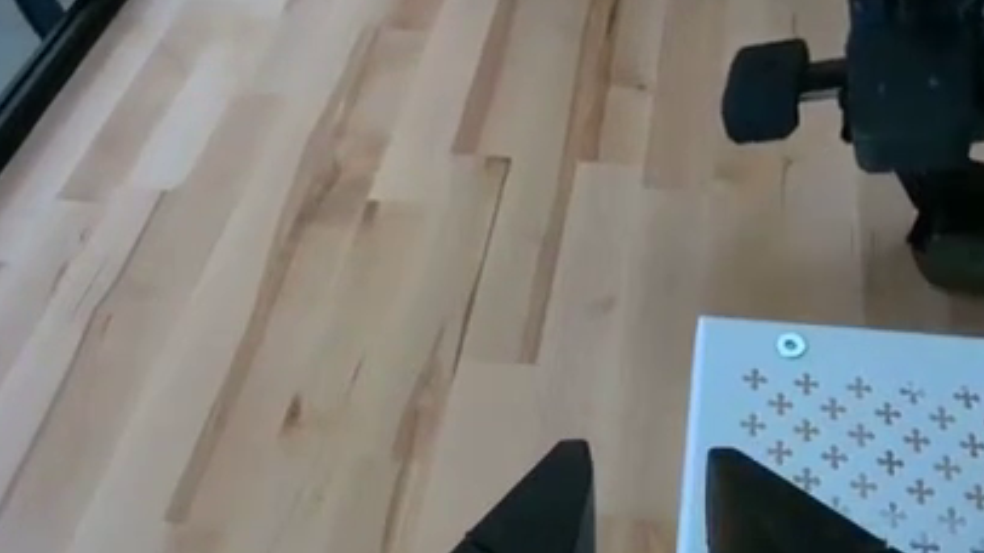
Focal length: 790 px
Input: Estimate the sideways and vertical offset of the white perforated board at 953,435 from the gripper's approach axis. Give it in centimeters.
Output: 9.8 right and 4.9 down
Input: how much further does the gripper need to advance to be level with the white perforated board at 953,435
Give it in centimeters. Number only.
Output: 11.2
